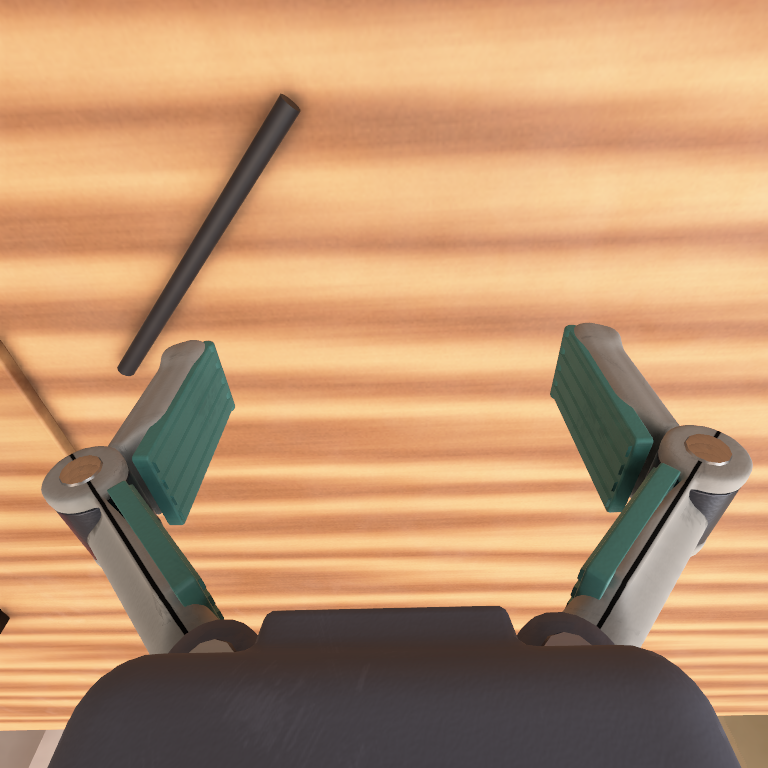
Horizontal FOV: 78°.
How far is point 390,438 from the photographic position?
12.80 inches

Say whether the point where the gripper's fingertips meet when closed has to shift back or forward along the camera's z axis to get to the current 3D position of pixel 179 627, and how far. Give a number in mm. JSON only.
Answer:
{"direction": "back", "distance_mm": 61}

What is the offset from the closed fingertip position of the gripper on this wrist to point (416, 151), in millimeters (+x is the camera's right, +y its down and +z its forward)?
(13, -99, 74)

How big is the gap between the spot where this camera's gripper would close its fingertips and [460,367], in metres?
0.157

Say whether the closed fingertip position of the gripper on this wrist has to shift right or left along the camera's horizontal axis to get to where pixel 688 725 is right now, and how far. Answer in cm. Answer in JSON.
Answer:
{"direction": "right", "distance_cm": 2.8}

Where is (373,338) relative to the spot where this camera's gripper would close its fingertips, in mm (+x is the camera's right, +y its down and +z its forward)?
(-8, -21, 137)

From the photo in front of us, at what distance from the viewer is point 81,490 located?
89mm

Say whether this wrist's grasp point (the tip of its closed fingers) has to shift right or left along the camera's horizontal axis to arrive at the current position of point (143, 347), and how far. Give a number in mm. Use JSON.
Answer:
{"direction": "left", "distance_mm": 137}

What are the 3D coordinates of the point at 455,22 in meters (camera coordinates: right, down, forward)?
(0.028, -0.140, 0.182)

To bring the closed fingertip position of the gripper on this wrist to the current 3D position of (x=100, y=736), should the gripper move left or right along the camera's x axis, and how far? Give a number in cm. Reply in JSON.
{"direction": "left", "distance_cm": 3.0}

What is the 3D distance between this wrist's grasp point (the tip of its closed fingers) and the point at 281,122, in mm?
126

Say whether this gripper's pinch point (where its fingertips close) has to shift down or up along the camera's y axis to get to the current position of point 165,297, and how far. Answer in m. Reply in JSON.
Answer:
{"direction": "up", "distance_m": 0.040}

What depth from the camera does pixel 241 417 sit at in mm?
312

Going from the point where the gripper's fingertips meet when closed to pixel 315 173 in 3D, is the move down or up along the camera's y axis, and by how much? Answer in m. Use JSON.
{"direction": "up", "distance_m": 0.092}

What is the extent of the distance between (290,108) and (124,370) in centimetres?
17.6

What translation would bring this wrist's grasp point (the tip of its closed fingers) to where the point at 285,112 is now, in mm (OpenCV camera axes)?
(-42, -106, 56)

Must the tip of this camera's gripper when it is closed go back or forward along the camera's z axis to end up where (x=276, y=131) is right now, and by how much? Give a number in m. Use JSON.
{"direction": "forward", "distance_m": 0.060}

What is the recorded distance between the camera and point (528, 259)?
0.243 metres
